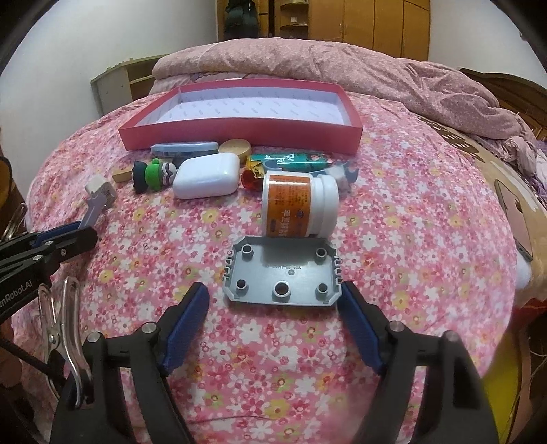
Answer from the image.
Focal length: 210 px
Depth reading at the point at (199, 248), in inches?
5.3
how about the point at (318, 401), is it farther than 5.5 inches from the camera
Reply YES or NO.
NO
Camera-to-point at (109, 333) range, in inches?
3.7
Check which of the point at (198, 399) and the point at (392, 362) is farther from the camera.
point at (198, 399)
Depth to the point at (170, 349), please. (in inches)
2.5
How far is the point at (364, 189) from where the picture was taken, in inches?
6.5
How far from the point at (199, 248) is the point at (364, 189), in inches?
5.4
